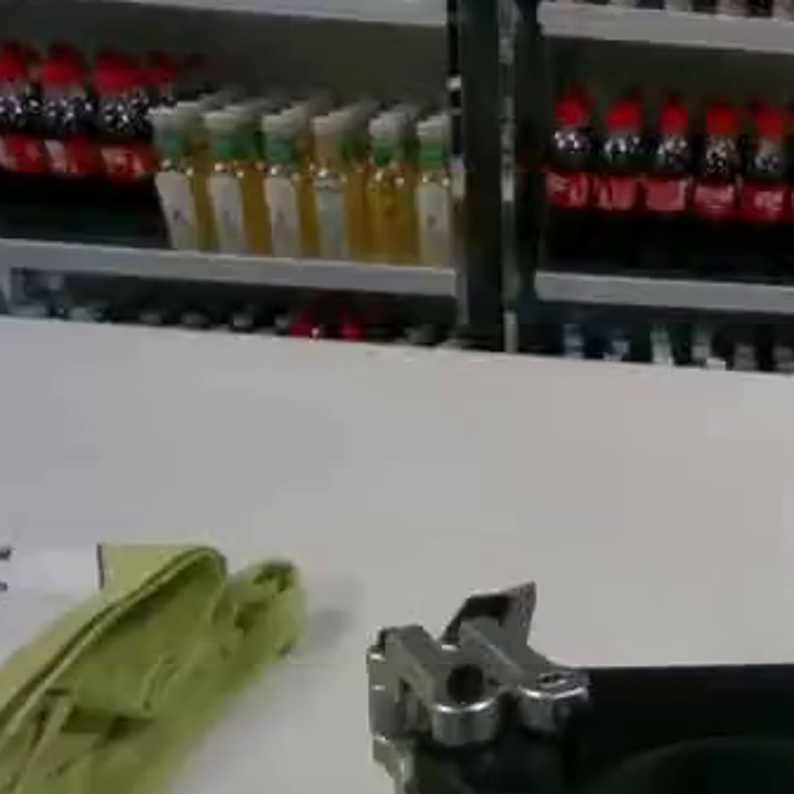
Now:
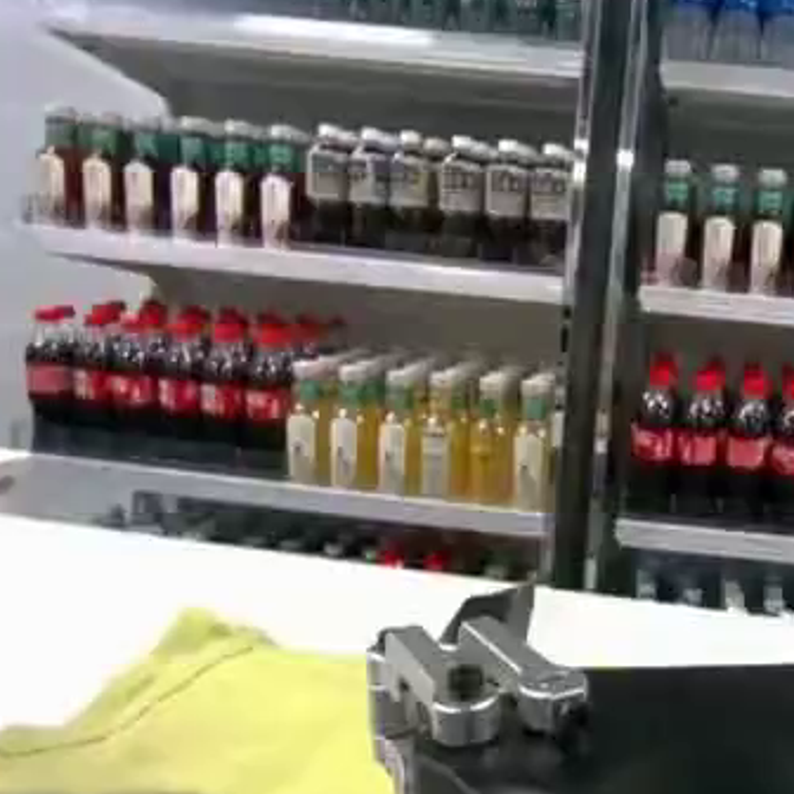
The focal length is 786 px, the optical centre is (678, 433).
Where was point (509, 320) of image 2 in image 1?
[391, 49]
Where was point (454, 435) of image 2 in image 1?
[350, 189]
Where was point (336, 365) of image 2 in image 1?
[200, 111]
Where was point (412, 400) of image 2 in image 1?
[296, 151]
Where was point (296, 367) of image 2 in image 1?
[154, 116]
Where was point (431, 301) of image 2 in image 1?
[302, 28]
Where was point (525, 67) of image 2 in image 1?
out of view
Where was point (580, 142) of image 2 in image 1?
out of view
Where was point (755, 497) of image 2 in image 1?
[676, 242]
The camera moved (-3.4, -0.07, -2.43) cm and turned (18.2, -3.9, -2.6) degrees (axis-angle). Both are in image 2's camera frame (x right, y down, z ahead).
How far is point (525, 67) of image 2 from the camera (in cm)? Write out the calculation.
In image 1: out of view, so can't triangulate
Depth ≈ 118.7 cm
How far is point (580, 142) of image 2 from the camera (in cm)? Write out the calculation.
In image 1: out of view, so can't triangulate
Depth ≈ 105.9 cm
